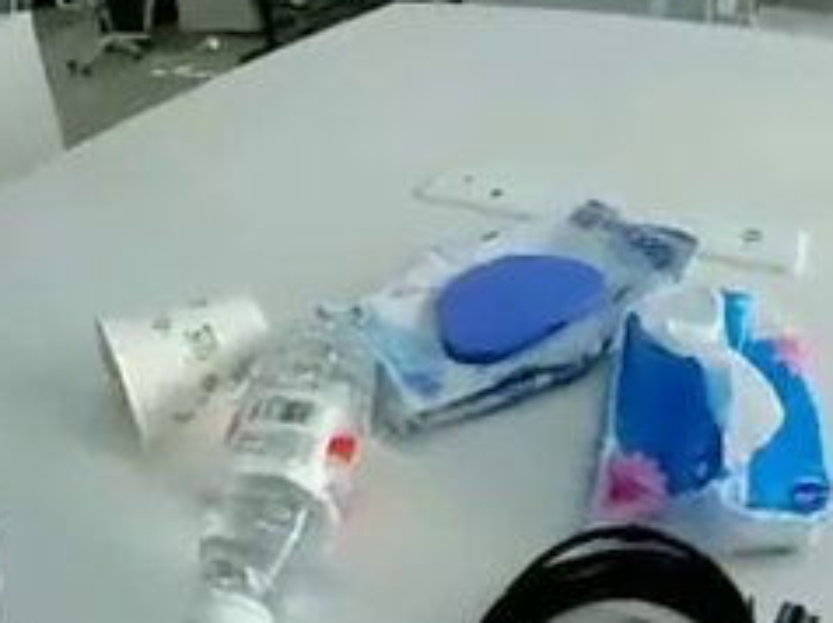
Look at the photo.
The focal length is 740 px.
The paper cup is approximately 5.8 cm in width.
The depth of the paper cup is 37.1 cm.
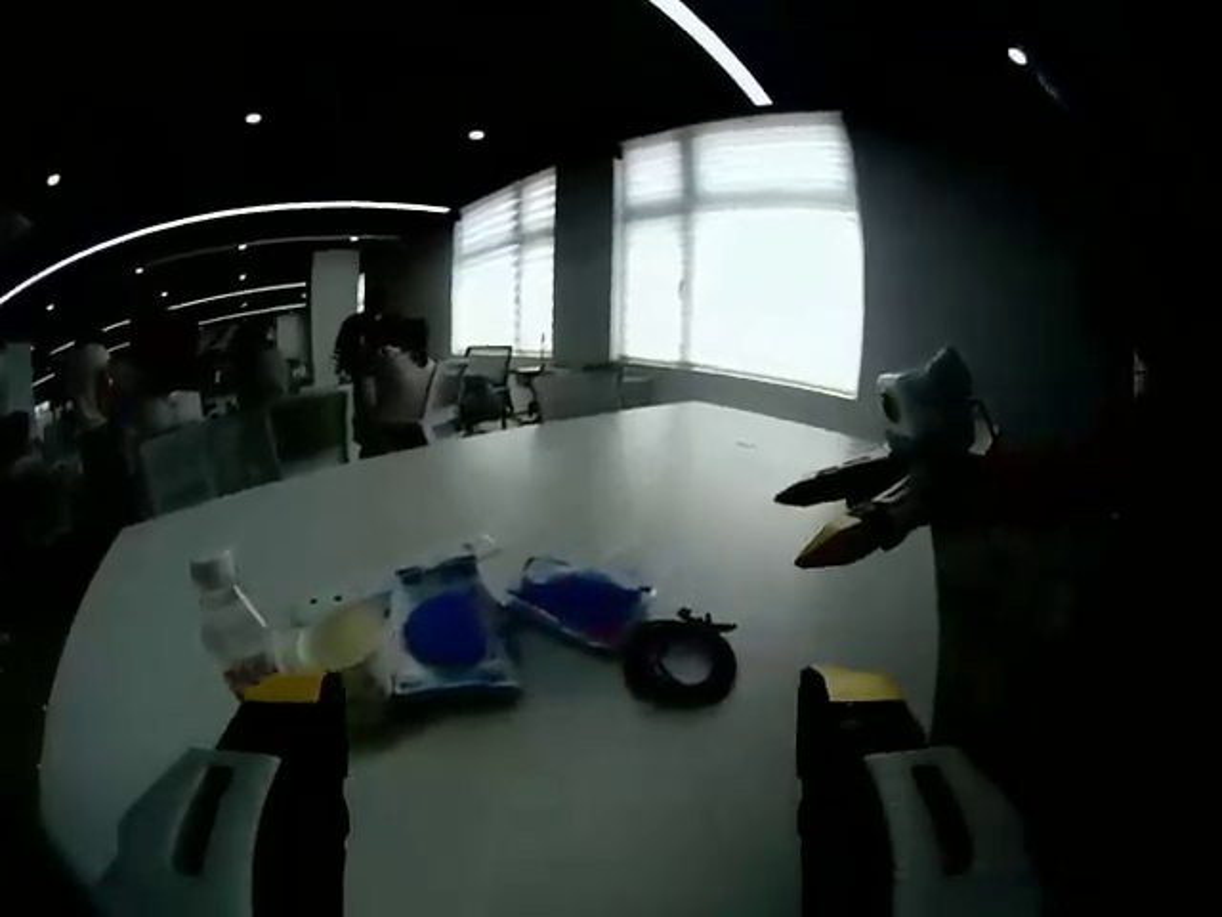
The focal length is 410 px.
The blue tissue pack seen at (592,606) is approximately 7.7 cm in width.
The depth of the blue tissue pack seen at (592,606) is 39.9 cm.
